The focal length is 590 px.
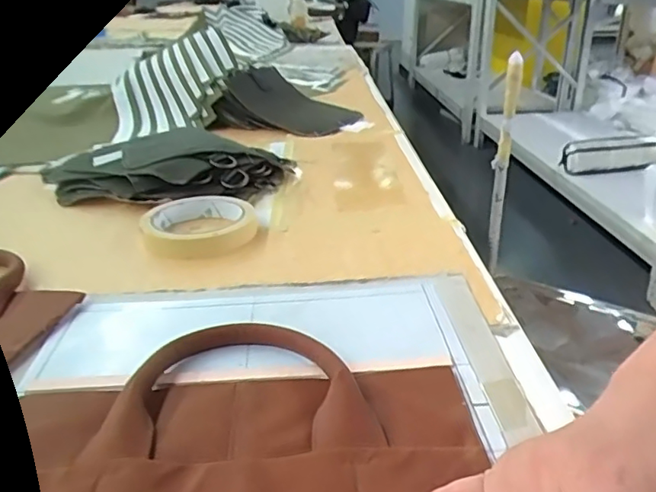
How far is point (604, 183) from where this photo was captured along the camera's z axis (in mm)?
2250

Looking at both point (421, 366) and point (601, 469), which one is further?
point (421, 366)

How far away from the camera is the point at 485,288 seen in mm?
415

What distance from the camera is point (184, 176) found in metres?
0.572

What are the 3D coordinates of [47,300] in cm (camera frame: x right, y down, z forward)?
(-19.7, 3.8, 41.6)

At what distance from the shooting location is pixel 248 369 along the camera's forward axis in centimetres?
33.8

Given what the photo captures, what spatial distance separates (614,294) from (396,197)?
63.41 inches

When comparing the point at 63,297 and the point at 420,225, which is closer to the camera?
the point at 63,297

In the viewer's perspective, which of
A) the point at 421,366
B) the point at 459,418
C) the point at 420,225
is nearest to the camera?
the point at 459,418

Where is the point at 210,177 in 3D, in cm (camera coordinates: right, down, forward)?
(-11.6, -6.8, 58.2)

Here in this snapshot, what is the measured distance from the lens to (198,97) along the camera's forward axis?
2.823ft

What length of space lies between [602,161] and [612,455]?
8.149 feet

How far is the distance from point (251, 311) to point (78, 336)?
111mm

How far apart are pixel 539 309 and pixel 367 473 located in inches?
25.14

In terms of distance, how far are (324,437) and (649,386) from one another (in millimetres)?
140

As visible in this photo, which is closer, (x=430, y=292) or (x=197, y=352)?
(x=197, y=352)

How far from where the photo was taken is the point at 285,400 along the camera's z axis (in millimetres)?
308

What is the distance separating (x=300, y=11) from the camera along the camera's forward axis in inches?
96.86

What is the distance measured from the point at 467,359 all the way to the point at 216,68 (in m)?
0.671

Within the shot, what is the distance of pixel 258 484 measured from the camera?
25.0 cm

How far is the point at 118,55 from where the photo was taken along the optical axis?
1656mm

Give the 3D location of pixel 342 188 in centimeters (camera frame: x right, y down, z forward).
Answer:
(1.5, -5.9, 60.3)

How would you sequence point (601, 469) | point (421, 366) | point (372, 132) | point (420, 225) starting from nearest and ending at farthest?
point (601, 469)
point (421, 366)
point (420, 225)
point (372, 132)
